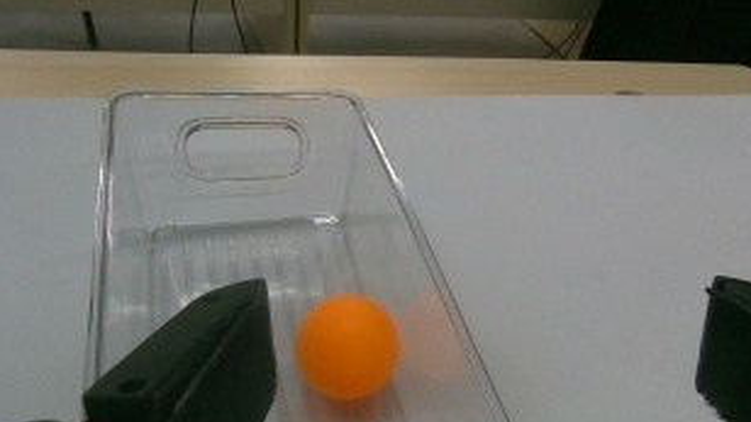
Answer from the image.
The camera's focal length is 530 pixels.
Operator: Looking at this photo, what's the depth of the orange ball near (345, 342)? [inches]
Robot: 7.6 inches
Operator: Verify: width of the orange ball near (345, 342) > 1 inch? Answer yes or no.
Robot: yes
